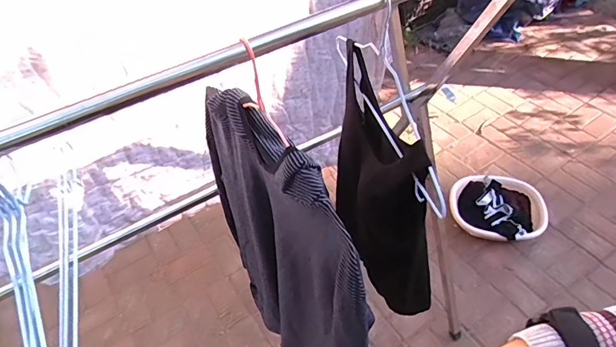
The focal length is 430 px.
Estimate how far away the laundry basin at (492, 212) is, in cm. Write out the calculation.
Endpoints: (449, 207), (547, 207)
Physical size ≈ 38.4 cm
Size in pixels = 547 − 449 = 98 px
Distance = focal length × physical size / size in pixels = 430 × 38.4 / 98 = 168.5 cm
